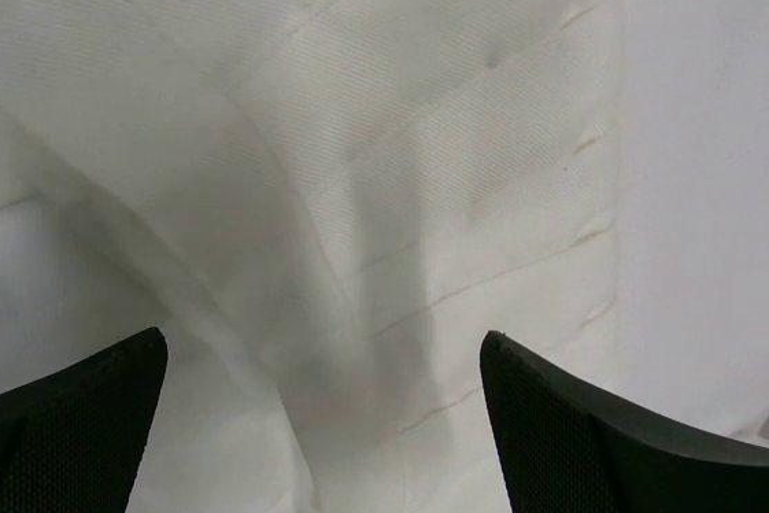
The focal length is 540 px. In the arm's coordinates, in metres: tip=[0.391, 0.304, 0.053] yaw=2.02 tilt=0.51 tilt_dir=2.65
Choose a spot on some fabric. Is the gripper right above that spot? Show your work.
Fabric: pixel (337, 155)
Spot straight below the gripper: (285, 284)
Offset right in the image ≈ 0.019 m
Offset up in the image ≈ 0.040 m
Image right, in the arm's axes = (cos(yaw), sin(yaw)) = (cos(2.02), sin(2.02)) = (-0.434, 0.901)
Image up, in the arm's axes = (-sin(yaw), cos(yaw)) = (-0.901, -0.434)
Move = offset right × image right + offset up × image up = 0.019 × (-0.434, 0.901) + 0.040 × (-0.901, -0.434) = (-0.044, 0.000) m
Goal = tip + move = (0.391, 0.304) + (-0.044, 0.000) = (0.347, 0.304) m
Distance to move = √((-0.044)² + 0.000²) = 0.044 m
Lined up (within 0.02 m)? 0.044 ≥ 0.02, so no
